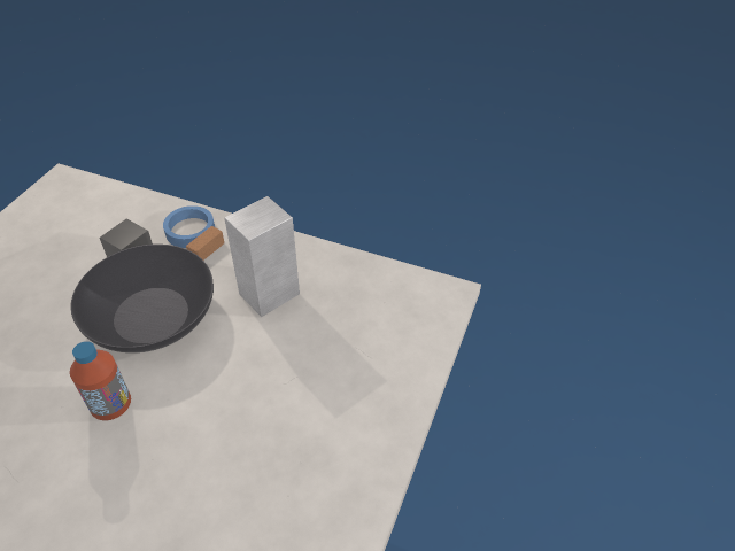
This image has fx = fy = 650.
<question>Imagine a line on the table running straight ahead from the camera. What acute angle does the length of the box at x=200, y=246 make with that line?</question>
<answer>34°</answer>
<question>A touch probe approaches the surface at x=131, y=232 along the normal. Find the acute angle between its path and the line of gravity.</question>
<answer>0°</answer>
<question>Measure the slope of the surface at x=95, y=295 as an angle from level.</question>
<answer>46°</answer>
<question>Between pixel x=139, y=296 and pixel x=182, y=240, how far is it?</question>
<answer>5.6 inches</answer>
